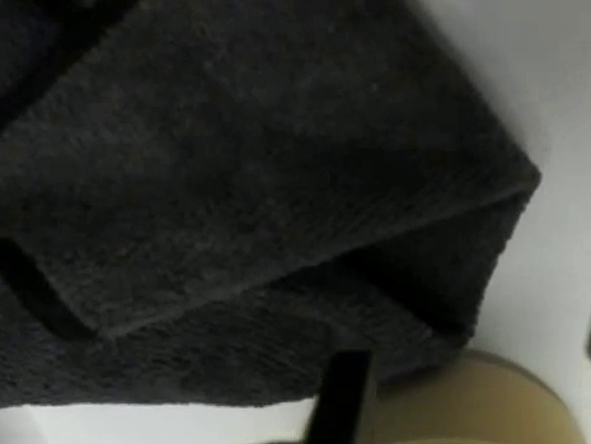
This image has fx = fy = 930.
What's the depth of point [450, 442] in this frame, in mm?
223
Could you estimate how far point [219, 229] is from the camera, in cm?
20.8
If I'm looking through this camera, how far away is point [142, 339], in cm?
24.2
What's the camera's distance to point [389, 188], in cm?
21.6
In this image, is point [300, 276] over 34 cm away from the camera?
no
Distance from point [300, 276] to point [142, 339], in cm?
4.5
